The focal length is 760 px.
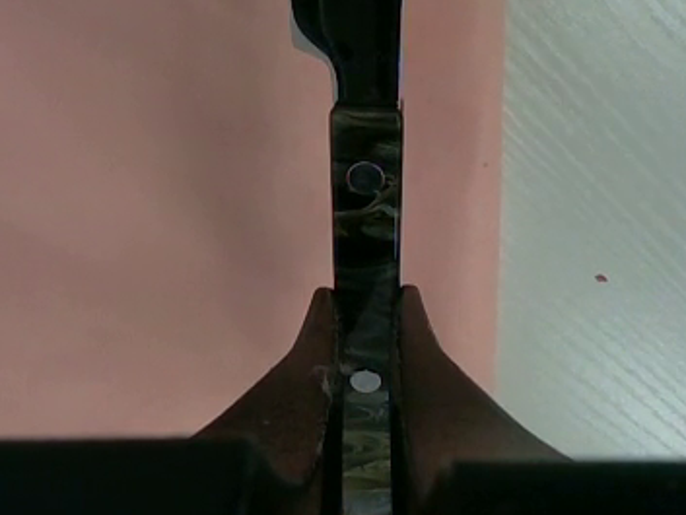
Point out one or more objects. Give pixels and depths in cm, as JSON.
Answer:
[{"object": "utensil", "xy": [366, 121], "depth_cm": 10.8}, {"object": "napkin", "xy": [16, 82], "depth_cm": 16.6}]

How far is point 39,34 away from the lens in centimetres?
16.1

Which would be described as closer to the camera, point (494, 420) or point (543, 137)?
point (494, 420)

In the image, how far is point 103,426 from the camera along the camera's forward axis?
215mm

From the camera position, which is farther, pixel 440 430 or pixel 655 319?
pixel 655 319

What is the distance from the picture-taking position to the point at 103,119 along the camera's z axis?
0.172 metres

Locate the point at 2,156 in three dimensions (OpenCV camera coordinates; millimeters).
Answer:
(-77, -23, 175)

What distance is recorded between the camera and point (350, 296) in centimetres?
12.2

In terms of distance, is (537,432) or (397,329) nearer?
(397,329)

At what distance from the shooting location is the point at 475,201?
0.614 feet

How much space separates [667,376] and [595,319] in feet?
0.106

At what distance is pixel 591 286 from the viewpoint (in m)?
0.202

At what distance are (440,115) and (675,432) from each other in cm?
12.8

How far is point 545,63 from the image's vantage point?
170 mm

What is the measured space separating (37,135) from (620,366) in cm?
16.5

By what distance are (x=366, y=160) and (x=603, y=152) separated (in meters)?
0.094

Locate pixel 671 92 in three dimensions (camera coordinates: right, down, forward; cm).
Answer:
(7.8, -3.9, 17.5)

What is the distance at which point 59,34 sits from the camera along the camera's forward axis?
0.530 feet
